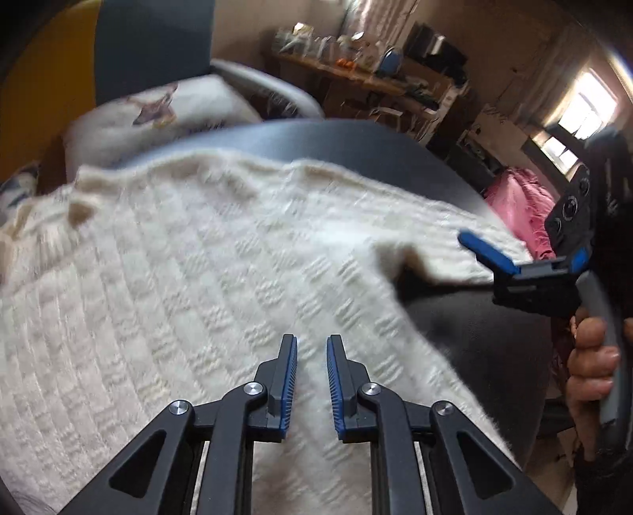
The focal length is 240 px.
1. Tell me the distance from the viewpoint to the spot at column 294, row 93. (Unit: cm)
45.2
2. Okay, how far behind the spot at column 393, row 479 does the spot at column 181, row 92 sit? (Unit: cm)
38.1
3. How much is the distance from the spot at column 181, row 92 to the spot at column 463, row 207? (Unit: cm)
68.6
